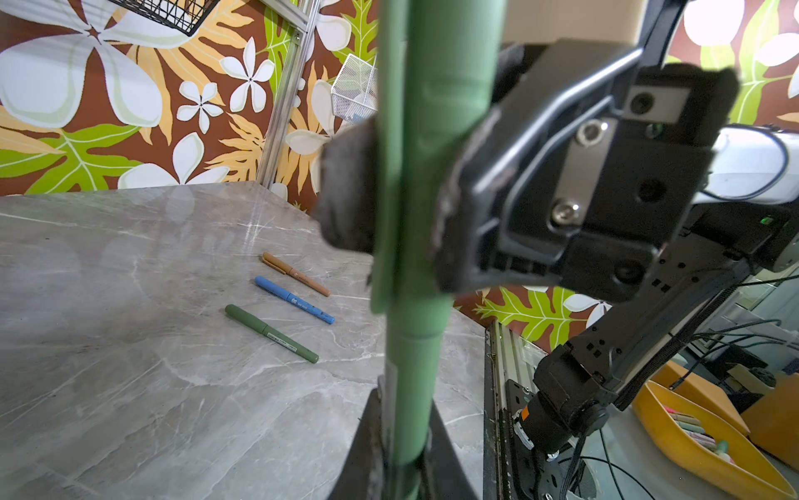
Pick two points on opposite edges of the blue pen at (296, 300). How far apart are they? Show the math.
Real span ~ 13.8 cm
Edges: (255, 278), (333, 321)
Span in pixels = sqrt((333 - 255)**2 + (321 - 278)**2) = 89 px
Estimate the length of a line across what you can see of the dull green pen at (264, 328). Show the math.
Real span ~ 13.7 cm
Edges: (225, 307), (318, 358)
Span in pixels = sqrt((318 - 225)**2 + (358 - 307)**2) = 106 px
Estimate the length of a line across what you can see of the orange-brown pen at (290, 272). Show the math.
Real span ~ 13.6 cm
Edges: (262, 255), (329, 295)
Span in pixels = sqrt((329 - 262)**2 + (295 - 255)**2) = 78 px
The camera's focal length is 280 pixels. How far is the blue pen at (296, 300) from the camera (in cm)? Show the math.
Depth = focal length * real span / span in pixels = 280 * 13.8 / 89 = 43.4 cm
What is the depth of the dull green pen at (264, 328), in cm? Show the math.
Depth = focal length * real span / span in pixels = 280 * 13.7 / 106 = 36.2 cm
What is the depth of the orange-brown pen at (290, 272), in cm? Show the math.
Depth = focal length * real span / span in pixels = 280 * 13.6 / 78 = 48.8 cm
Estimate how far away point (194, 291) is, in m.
0.381
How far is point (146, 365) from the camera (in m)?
0.281
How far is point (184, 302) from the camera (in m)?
0.359
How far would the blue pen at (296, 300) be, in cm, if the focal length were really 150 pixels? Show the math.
Depth = focal length * real span / span in pixels = 150 * 13.8 / 89 = 23.3 cm
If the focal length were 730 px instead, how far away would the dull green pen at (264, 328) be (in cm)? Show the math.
Depth = focal length * real span / span in pixels = 730 * 13.7 / 106 = 94.3 cm
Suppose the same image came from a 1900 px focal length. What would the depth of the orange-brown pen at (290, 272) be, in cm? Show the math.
Depth = focal length * real span / span in pixels = 1900 * 13.6 / 78 = 331.3 cm
